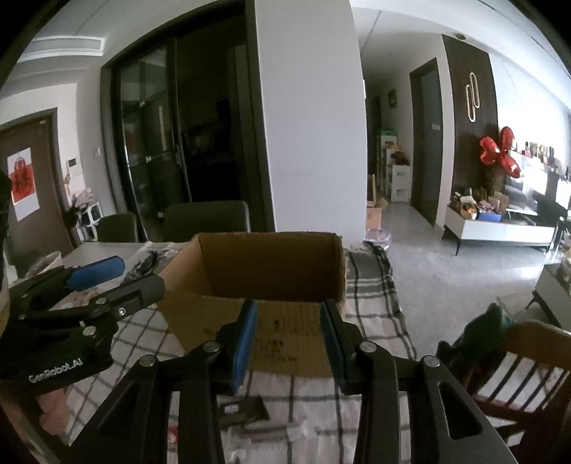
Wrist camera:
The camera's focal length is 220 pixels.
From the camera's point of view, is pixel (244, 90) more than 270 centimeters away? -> No.
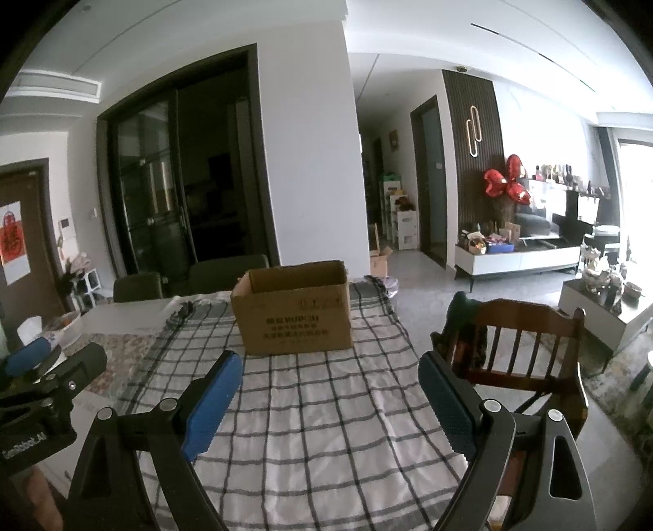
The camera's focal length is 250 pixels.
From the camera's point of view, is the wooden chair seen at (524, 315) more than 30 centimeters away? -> Yes.
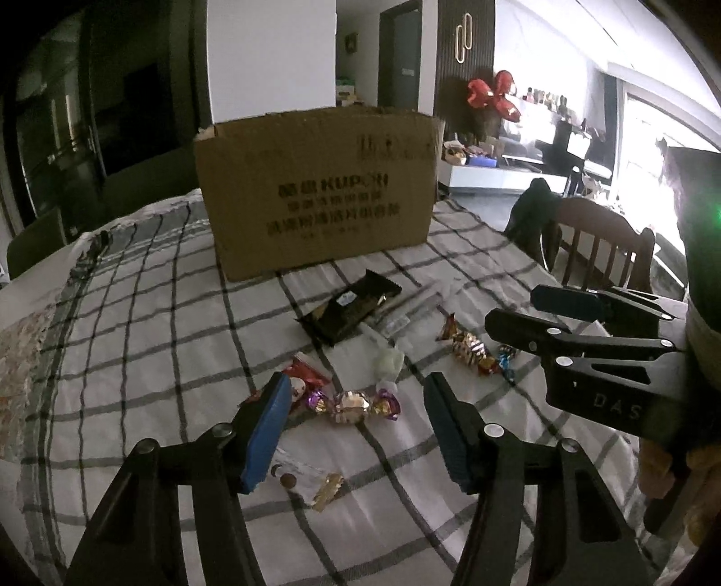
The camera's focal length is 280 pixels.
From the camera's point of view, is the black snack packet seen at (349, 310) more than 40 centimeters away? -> No.
